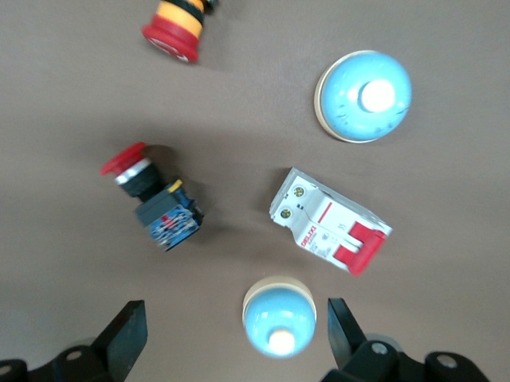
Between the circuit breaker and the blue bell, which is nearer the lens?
Should be the circuit breaker.

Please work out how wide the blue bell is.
2.4 inches or so.

